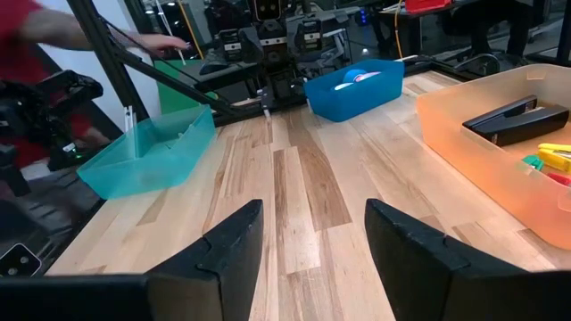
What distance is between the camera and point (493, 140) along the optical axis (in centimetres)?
36.4

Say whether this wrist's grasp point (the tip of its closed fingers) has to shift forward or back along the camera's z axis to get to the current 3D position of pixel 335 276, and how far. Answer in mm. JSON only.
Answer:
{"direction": "forward", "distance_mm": 157}

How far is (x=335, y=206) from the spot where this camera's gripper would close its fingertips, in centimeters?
25.1

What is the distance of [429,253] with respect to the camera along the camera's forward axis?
0.066 metres

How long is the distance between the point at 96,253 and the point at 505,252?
0.474 metres

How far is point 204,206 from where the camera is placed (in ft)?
1.402

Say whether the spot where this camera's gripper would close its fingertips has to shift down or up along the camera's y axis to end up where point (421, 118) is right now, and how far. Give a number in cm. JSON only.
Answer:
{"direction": "up", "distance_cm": 8.1}

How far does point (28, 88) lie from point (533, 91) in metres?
1.013

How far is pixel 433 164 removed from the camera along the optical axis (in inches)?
14.87

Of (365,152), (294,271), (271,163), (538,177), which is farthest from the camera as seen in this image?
(271,163)

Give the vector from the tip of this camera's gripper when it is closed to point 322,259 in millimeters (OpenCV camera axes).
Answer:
(20, 79, 177)

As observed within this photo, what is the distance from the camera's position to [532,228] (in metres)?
0.253

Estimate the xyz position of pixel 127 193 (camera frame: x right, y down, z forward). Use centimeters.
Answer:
(-29.6, 5.9, 51.7)

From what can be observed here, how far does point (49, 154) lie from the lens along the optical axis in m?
0.737

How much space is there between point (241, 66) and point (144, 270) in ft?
3.022

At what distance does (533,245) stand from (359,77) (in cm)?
48.8

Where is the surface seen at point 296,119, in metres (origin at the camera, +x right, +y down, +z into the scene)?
(0.012, -0.093, 0.643)

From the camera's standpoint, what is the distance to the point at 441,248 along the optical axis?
0.067 meters

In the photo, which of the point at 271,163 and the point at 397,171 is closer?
the point at 397,171

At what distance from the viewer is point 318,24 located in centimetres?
51.2

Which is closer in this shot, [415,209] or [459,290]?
[459,290]

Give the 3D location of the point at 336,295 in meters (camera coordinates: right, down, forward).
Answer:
(0.039, 0.116, 0.249)

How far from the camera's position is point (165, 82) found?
0.677 metres

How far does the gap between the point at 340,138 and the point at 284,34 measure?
0.707 ft

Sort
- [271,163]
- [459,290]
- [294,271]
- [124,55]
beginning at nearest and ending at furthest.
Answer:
1. [459,290]
2. [294,271]
3. [271,163]
4. [124,55]

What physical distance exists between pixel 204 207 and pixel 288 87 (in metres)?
0.398

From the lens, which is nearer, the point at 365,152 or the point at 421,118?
the point at 421,118
